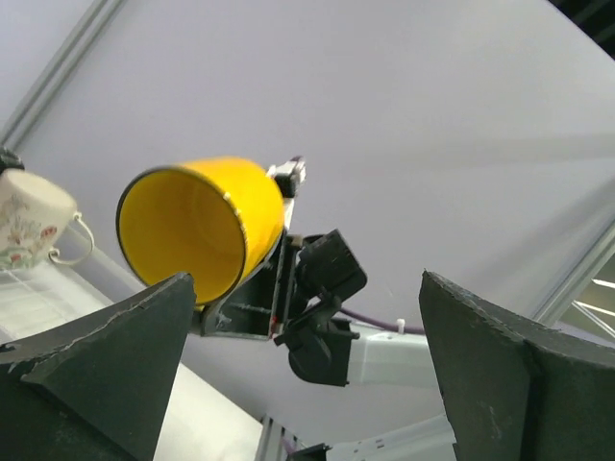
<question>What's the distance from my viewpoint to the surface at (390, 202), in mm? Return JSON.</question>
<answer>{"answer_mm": 699}</answer>
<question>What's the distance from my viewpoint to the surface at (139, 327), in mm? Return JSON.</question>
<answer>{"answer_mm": 101}</answer>
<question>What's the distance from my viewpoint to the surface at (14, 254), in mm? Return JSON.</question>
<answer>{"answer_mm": 523}</answer>
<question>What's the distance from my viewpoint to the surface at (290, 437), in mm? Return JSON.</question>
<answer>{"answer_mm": 737}</answer>
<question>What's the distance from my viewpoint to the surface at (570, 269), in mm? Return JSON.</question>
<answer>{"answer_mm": 701}</answer>
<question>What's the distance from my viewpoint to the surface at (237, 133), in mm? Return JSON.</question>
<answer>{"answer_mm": 708}</answer>
